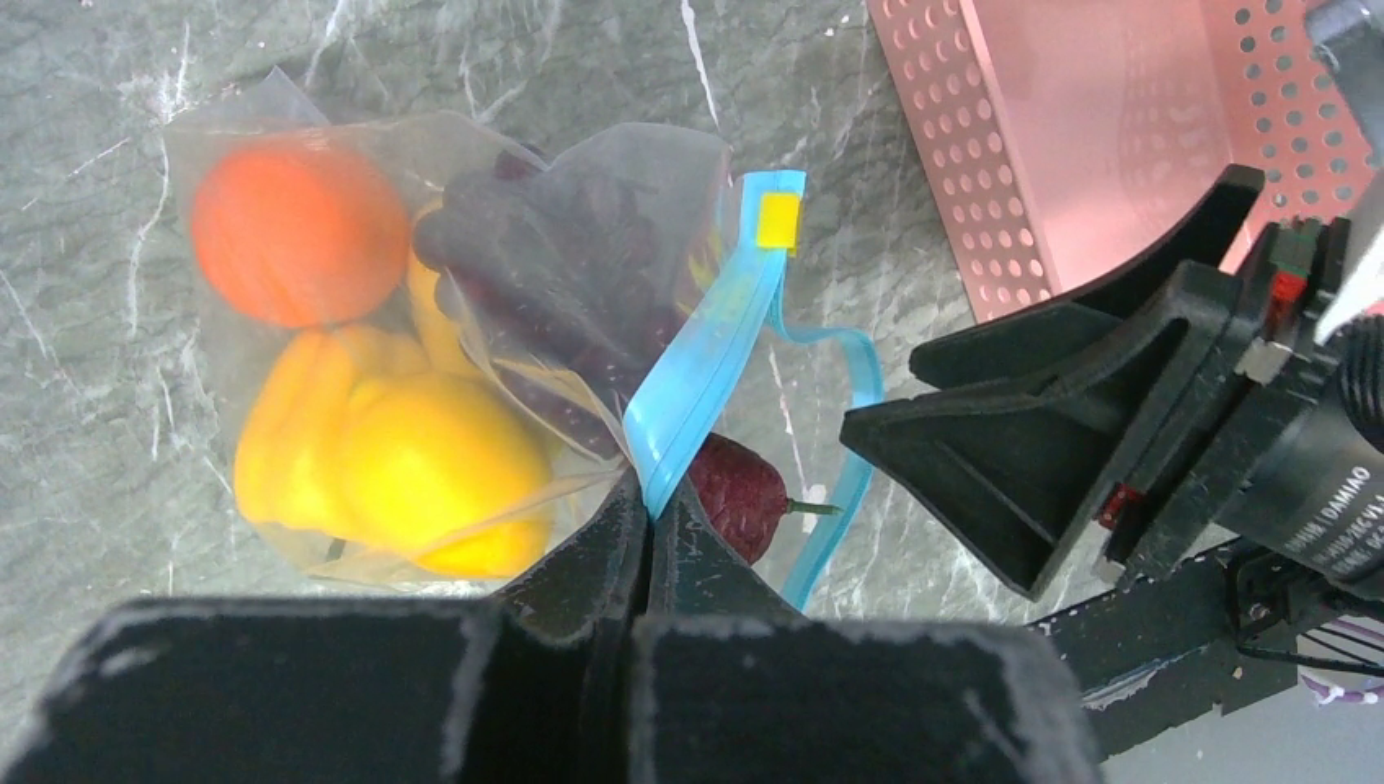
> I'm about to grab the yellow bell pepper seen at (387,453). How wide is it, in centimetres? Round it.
approx. 7 cm
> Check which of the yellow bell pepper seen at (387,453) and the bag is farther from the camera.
the bag
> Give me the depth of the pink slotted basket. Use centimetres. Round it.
approx. 39 cm
